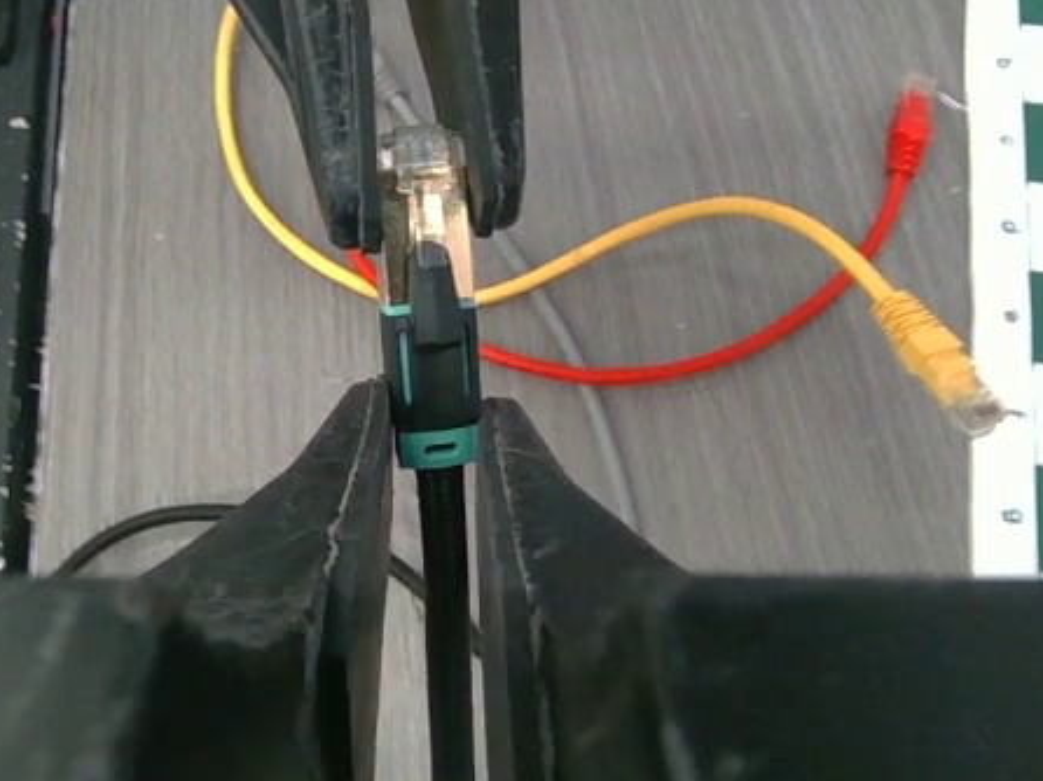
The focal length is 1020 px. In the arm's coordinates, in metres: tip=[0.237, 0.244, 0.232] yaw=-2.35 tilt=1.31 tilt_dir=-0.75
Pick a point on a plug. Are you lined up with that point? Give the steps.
Plug: pixel (424, 199)
Going straight down, the gripper lands at: (436, 414)
Gap right in the picture ≈ 0.001 m
Gap up in the picture ≈ 0.016 m
Picture right, in the arm's axes = (cos(yaw), sin(yaw)) = (cos(-2.35), sin(-2.35)) = (-0.703, -0.711)
Picture up, in the arm's axes = (-sin(yaw), cos(yaw)) = (0.711, -0.703)
Move = gap right × picture right + gap up × picture up = 0.001 × (-0.703, -0.711) + 0.016 × (0.711, -0.703) = (0.011, -0.012) m
Goal = tip + move = (0.237, 0.244) + (0.011, -0.012) = (0.248, 0.232) m
Distance to move = √(0.011² + (-0.012)²) = 0.016 m
Lined up (within 0.02 m)? 0.016 < 0.02, so yes
